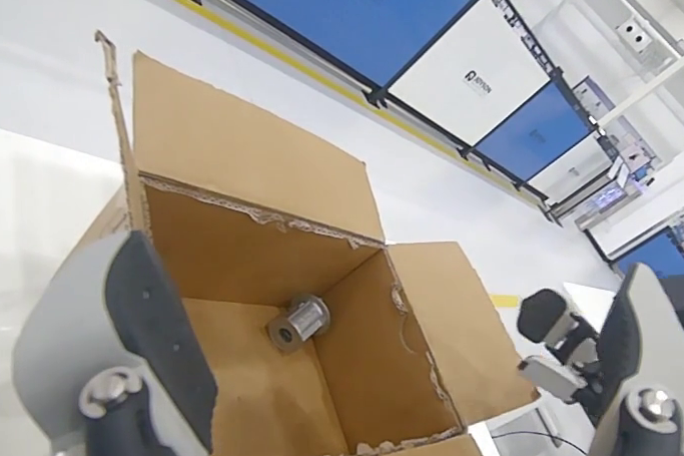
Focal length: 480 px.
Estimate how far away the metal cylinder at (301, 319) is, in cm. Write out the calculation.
True size ≈ 7.5 cm
Opposite edges: (272, 340), (325, 303)
Size in pixels = sqrt((325 - 272)^2 + (340 - 303)^2) = 65 px
Distance from the camera = focal length * true size / size in pixels = 480 * 7.5 / 65 = 55.4 cm
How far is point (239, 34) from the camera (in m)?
2.404
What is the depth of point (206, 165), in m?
0.410
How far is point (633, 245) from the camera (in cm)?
594.9
